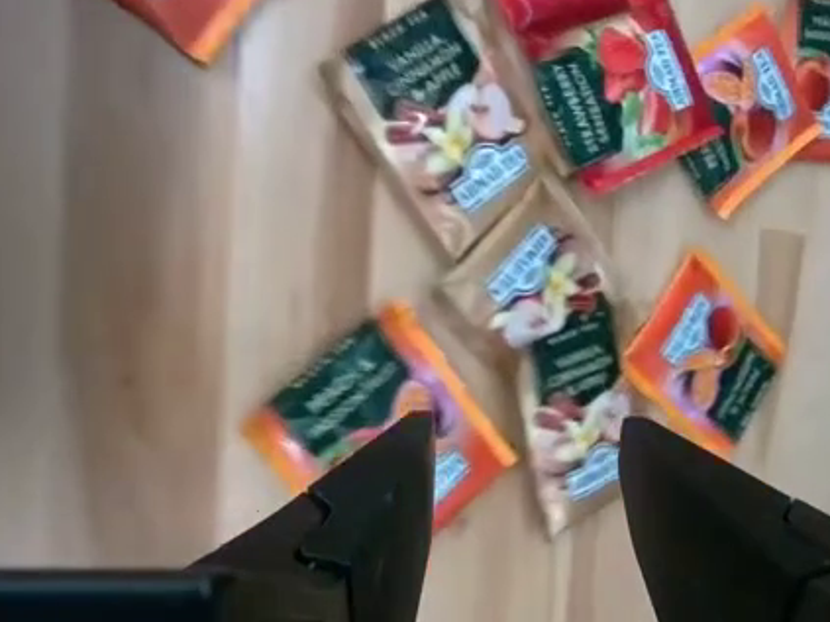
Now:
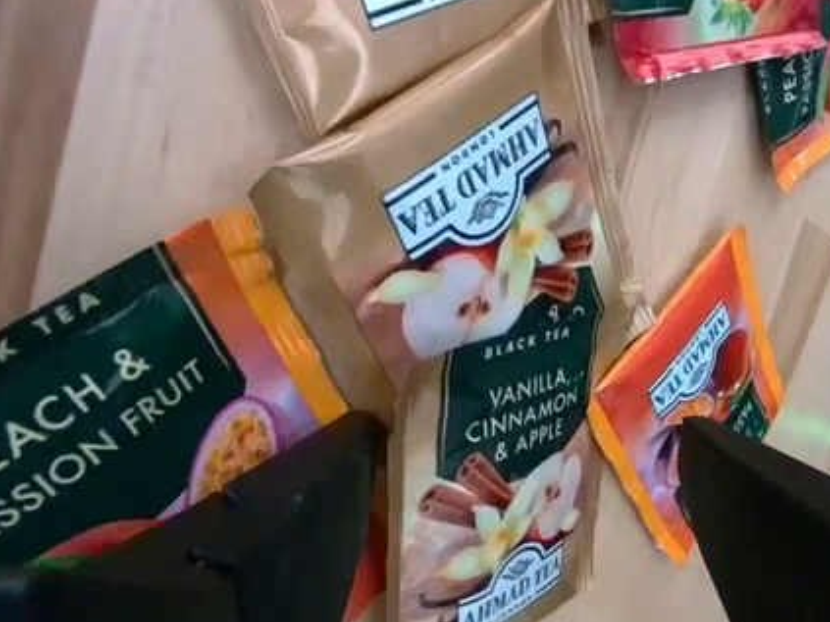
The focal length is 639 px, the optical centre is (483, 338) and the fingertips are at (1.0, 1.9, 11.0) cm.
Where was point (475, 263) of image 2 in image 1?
[532, 302]
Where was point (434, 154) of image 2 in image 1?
[499, 260]
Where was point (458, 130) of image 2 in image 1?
[508, 248]
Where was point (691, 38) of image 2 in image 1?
[628, 161]
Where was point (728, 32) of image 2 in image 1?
[651, 149]
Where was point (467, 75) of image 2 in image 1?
[508, 224]
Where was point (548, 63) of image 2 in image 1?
[546, 204]
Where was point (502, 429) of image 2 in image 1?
[568, 379]
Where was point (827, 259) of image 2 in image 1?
[794, 248]
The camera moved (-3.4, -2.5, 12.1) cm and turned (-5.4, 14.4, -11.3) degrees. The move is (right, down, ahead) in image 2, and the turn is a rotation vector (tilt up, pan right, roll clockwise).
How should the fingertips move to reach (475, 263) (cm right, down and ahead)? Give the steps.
In image 1: (532, 302)
Lens distortion: small
Corrected for the turn = (532, 302) rotated by (5.4, -14.4, 11.3) degrees = (383, 235)
Parallax in x = 383 − 475 = -92 px
Pixels from centre = 383 − 483 = -100 px
Depth = (focal length × move right − pixels from centre × move ahead) ÷ parallax = (639 × (-3.4) − (-100) × 12.1) ÷ (-92) = (-2172.6 − (-1210)) ÷ (-92) = -962.6 ÷ (-92) = 10.5 cm
Right of the camera = (x − centre x) × depth ÷ focal length = (475 − 483) × 10.5 ÷ 639 = -0.1 cm
Down from the camera = (y − centre y) × depth ÷ focal length = (263 − 338) × 10.5 ÷ 639 = -1.2 cm
Offset = (right, down, depth) − fingertips = (-0.1, -1.2, 10.5) − (1.0, 1.9, 11.0) = (-1.1, -3.1, -0.5) cm
Would the fingertips close on that exact spot? no
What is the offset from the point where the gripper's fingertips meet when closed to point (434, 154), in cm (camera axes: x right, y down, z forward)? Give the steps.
In image 1: (499, 260)
Lens distortion: small
Corrected for the turn = (499, 260) rotated by (5.4, -14.4, 11.3) degrees = (358, 184)
Parallax in x = 358 − 434 = -76 px
Pixels from centre = 358 − 483 = -125 px
Depth = (focal length × move right − pixels from centre × move ahead) ÷ parallax = (639 × (-3.4) − (-125) × 12.1) ÷ (-76) = (-2172.6 − (-1512.5)) ÷ (-76) = -660.1 ÷ (-76) = 8.7 cm
Right of the camera = (x − centre x) × depth ÷ focal length = (434 − 483) × 8.7 ÷ 639 = -0.7 cm
Down from the camera = (y − centre y) × depth ÷ focal length = (154 − 338) × 8.7 ÷ 639 = -2.5 cm
Offset = (right, down, depth) − fingertips = (-0.7, -2.5, 8.7) − (1.0, 1.9, 11.0) = (-1.7, -4.4, -2.3) cm
Would the fingertips close on that exact spot? no
